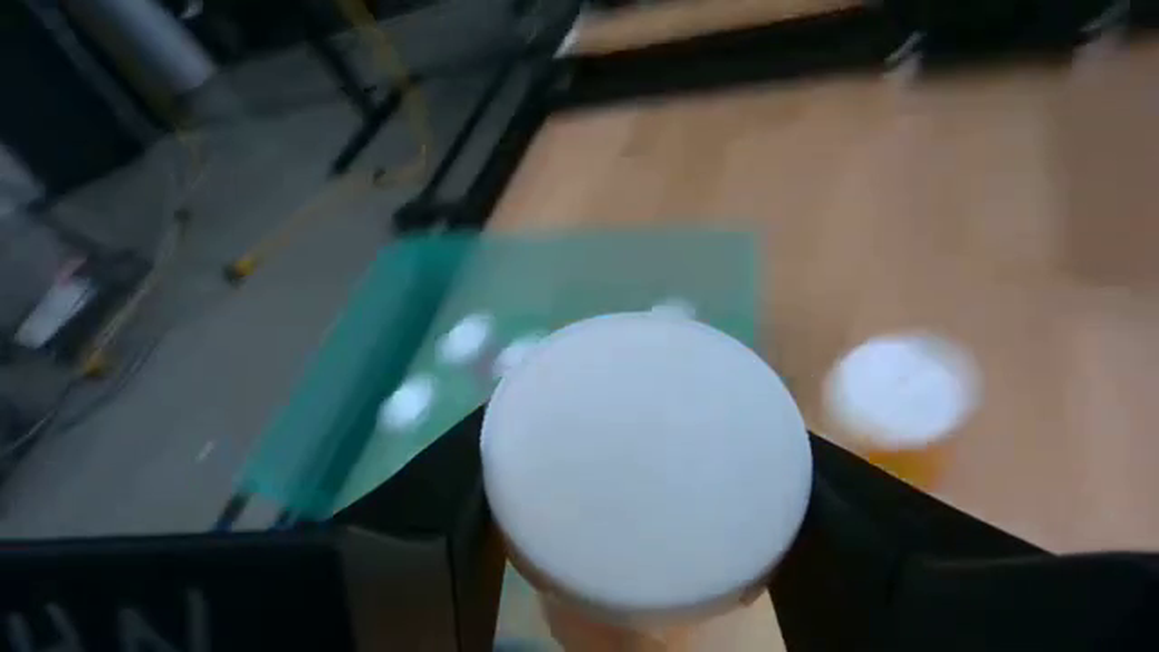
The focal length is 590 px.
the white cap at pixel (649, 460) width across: 4.2 cm
